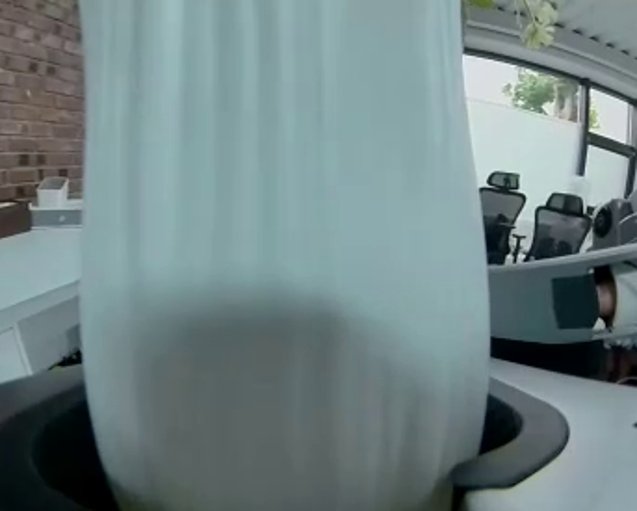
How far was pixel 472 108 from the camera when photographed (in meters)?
2.716

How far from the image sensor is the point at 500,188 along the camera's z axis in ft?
8.284

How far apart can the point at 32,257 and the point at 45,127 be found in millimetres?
623

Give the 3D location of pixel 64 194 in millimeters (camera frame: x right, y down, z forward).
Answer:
(-897, -201, 744)

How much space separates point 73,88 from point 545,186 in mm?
4214

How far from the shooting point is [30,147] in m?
0.678

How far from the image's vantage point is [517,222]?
2.655 meters

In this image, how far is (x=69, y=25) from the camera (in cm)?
63.2

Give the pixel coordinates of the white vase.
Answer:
(273, 183)

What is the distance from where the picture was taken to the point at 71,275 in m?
0.507

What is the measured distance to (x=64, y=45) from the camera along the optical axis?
0.652 meters

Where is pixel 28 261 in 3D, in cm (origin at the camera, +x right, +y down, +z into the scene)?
(-72.0, 3.4, 49.4)

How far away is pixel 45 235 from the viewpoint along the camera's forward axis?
64.7cm
